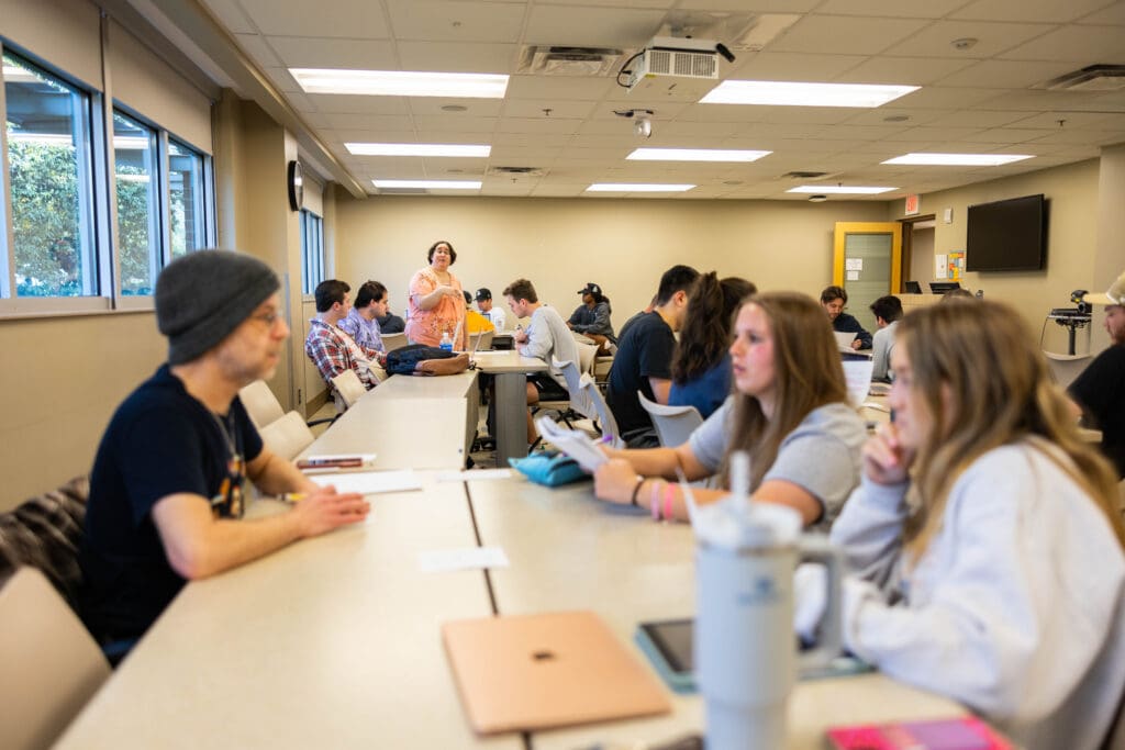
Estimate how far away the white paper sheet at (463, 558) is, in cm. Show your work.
Opposite edges: (419, 562), (507, 556)
True size ≈ 17.1 cm
Apparent size = sqrt((507 - 419)^2 + (562 - 556)^2) = 88 px
Focal length ≈ 800 px
Distance from the camera = focal length * true size / apparent size = 800 * 17.1 / 88 = 155.5 cm
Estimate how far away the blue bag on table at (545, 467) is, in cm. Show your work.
Opposite edges: (515, 470), (584, 470)
True size ≈ 18.6 cm
Apparent size = 584 - 515 = 69 px
Distance from the camera = focal length * true size / apparent size = 800 * 18.6 / 69 = 215.7 cm
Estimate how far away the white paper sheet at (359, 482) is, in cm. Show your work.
Opposite edges: (318, 485), (423, 480)
True size ≈ 28.5 cm
Apparent size = sqrt((423 - 318)^2 + (485 - 480)^2) = 105 px
Distance from the camera = focal length * true size / apparent size = 800 * 28.5 / 105 = 217.1 cm
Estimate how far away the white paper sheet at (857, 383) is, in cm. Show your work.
Opposite edges: (857, 360), (859, 406)
True size ≈ 21.9 cm
Apparent size = sqrt((859 - 857)^2 + (406 - 360)^2) = 46 px
Distance from the camera = focal length * true size / apparent size = 800 * 21.9 / 46 = 380.9 cm
